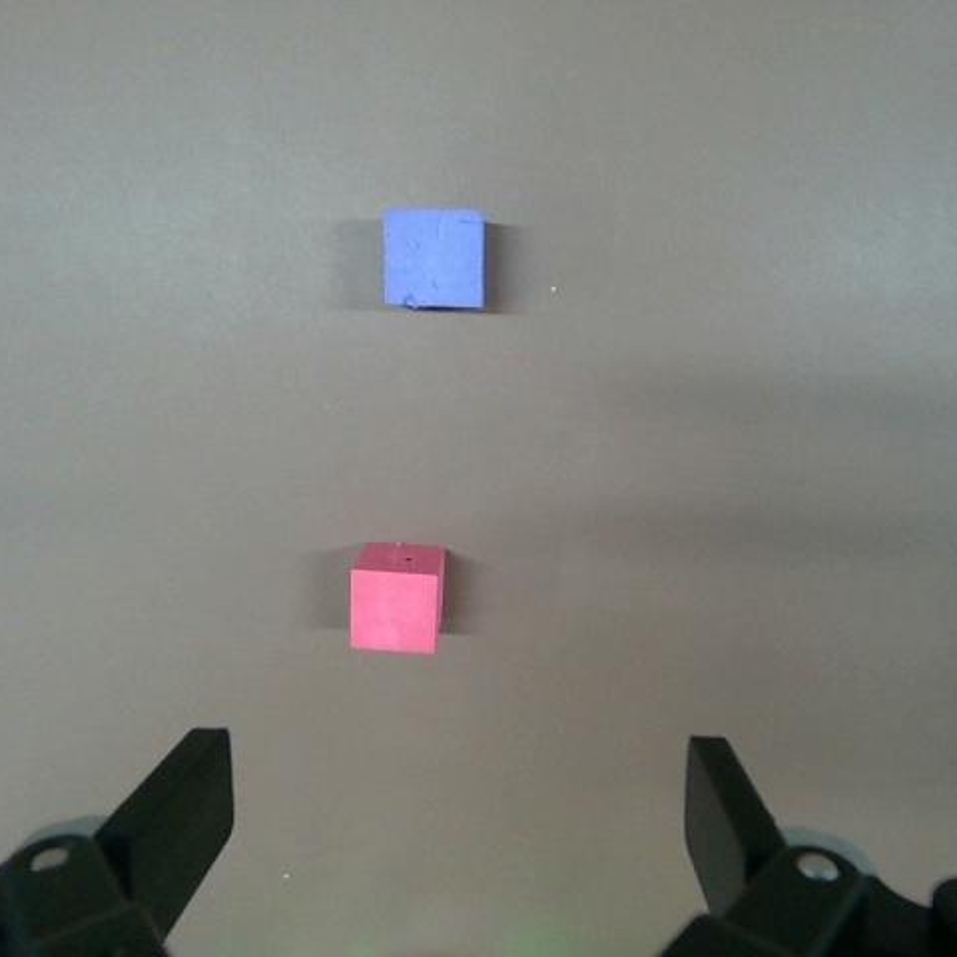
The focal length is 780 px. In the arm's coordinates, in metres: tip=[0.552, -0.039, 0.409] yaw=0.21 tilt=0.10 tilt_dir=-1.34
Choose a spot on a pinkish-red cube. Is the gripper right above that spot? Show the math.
Pinkish-red cube: at (397, 597)
Going straight down, the gripper lands at: (493, 464)
Gap right in the picture ≈ -0.067 m
Gap up in the picture ≈ -0.083 m
Picture right, in the arm's axes = (cos(yaw), sin(yaw)) = (cos(0.21), sin(0.21)) = (0.978, 0.208)
Picture up, in the arm's axes = (-sin(yaw), cos(yaw)) = (-0.208, 0.978)
Move = gap right × picture right + gap up × picture up = -0.067 × (0.978, 0.208) + (-0.083) × (-0.208, 0.978) = (-0.048, -0.095) m
Goal = tip + move = (0.552, -0.039) + (-0.048, -0.095) = (0.504, -0.134) m
Distance to move = √((-0.048)² + (-0.095)²) = 0.106 m
Lined up (within 0.02 m)? 0.106 ≥ 0.02, so no
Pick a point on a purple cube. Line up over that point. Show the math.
Purple cube: at (433, 260)
Going straight down, the gripper lands at: (493, 464)
Gap right in the picture ≈ -0.032 m
Gap up in the picture ≈ 0.141 m
Picture right, in the arm's axes = (cos(yaw), sin(yaw)) = (cos(0.21), sin(0.21)) = (0.978, 0.208)
Picture up, in the arm's axes = (-sin(yaw), cos(yaw)) = (-0.208, 0.978)
Move = gap right × picture right + gap up × picture up = -0.032 × (0.978, 0.208) + 0.141 × (-0.208, 0.978) = (-0.061, 0.131) m
Goal = tip + move = (0.552, -0.039) + (-0.061, 0.131) = (0.491, 0.092) m
Distance to move = √((-0.061)² + 0.131²) = 0.145 m
Already lined up (within 0.02 m)? 0.145 ≥ 0.02, so no
